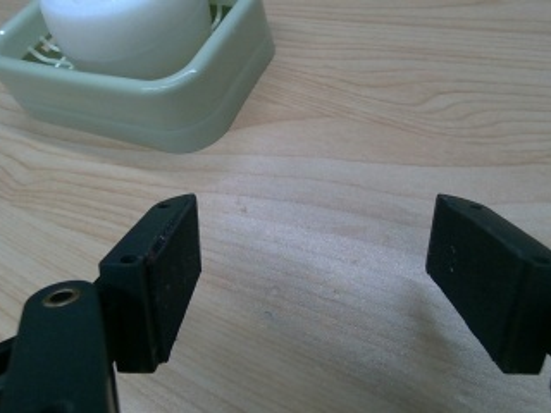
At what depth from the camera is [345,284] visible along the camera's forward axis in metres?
0.121

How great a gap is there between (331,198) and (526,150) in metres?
0.074

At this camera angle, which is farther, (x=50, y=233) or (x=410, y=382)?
(x=50, y=233)

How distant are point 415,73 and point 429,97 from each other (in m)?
0.016

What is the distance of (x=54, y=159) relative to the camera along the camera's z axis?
0.578ft

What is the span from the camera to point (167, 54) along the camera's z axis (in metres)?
0.151

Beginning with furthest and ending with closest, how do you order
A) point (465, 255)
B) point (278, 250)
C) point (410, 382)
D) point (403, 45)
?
point (403, 45) > point (278, 250) > point (410, 382) > point (465, 255)

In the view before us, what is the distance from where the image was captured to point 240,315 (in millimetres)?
122

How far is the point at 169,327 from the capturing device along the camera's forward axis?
0.076m

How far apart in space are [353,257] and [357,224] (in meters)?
0.012

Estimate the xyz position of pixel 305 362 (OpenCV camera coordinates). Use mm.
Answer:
(9, 47, 111)

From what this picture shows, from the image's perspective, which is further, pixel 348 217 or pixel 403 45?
pixel 403 45

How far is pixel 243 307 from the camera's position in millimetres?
123

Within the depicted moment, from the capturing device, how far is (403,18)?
0.187 meters

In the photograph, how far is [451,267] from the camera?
3.41 inches

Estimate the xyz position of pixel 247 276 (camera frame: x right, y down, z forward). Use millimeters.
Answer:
(-10, 24, 129)

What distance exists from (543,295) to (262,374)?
0.255 feet

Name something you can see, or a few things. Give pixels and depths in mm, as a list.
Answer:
- green dish (178,110): 145 mm
